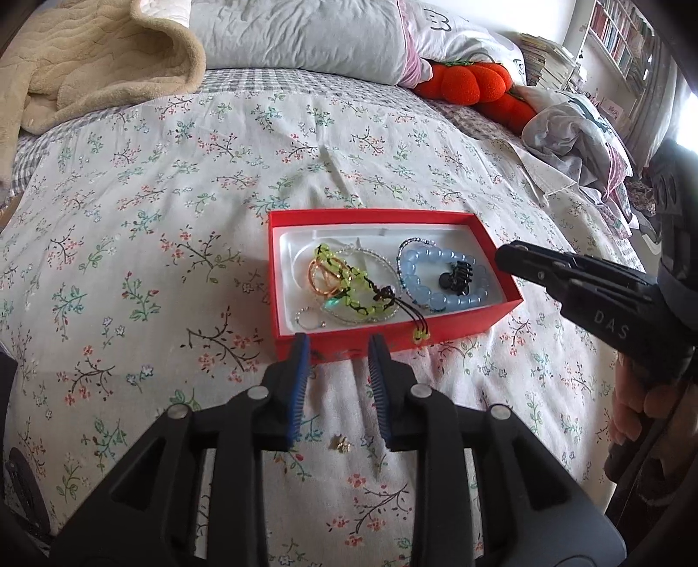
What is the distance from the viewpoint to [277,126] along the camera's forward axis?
0.329 meters

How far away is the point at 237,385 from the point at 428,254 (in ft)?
0.538

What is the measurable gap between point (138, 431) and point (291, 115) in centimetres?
40.8

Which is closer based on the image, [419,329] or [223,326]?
[419,329]

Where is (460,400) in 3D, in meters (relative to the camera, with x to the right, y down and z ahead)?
(0.092, 0.093, 0.170)

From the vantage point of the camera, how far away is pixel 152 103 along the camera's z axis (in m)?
0.271

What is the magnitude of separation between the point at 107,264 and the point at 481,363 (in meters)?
0.335

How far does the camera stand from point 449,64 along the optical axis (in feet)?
1.939

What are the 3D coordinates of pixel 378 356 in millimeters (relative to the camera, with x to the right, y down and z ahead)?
(16, 30, 96)

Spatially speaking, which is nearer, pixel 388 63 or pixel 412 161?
pixel 412 161

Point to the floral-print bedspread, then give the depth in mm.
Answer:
(131,218), 204 mm

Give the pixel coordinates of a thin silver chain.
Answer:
(308, 317)

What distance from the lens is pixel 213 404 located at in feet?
0.471

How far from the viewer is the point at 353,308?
0.518ft

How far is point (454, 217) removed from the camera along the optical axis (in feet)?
0.690

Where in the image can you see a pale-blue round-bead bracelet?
(430,273)

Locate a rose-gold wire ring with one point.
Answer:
[324, 274]

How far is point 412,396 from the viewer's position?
73 millimetres

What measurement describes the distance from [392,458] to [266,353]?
0.112 meters

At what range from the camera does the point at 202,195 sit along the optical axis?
245 millimetres
